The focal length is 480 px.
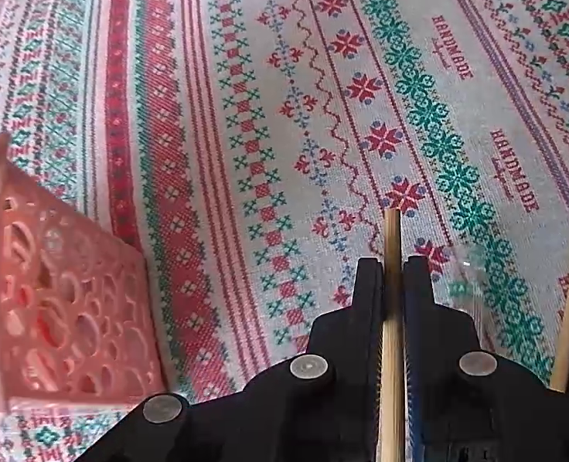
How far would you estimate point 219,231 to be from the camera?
0.682 feet

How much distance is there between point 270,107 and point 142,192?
7.4cm

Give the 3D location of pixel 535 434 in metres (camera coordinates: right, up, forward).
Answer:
(0.035, -0.033, 0.060)

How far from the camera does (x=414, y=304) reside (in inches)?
3.87

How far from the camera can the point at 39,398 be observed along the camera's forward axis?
0.11 metres

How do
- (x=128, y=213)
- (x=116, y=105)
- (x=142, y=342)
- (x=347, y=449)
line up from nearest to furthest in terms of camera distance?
(x=347, y=449) → (x=142, y=342) → (x=128, y=213) → (x=116, y=105)

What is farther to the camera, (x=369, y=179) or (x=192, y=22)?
(x=192, y=22)

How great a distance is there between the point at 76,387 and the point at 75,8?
24.8cm

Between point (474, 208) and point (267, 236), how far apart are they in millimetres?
87

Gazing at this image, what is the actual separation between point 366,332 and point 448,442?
31mm

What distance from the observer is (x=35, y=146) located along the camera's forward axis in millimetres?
245

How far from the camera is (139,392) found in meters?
0.17

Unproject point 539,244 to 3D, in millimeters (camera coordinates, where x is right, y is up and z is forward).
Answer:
(103, -8, 174)

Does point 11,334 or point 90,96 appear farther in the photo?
point 90,96

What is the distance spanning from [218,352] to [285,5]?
7.08 inches

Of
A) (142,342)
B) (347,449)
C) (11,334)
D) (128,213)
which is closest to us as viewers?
(347,449)

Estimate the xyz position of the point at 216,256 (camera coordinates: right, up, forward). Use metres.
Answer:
(-0.029, -0.012, 0.204)

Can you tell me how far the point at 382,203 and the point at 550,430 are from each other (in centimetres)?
14.2

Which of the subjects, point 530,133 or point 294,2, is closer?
point 530,133

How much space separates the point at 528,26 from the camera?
0.20 metres

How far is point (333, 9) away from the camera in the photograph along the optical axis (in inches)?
9.16

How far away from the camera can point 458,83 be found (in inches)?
8.05

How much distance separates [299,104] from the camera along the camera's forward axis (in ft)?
0.72
